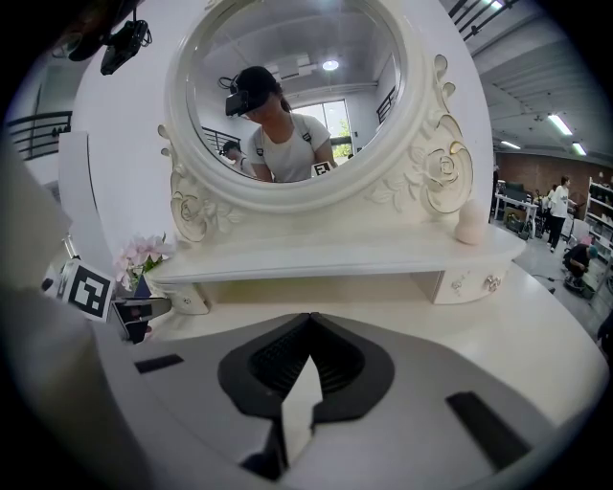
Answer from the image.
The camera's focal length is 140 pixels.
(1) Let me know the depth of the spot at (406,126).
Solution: 16cm.
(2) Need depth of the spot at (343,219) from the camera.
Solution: 24cm.
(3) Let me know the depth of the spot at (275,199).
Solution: 23cm.
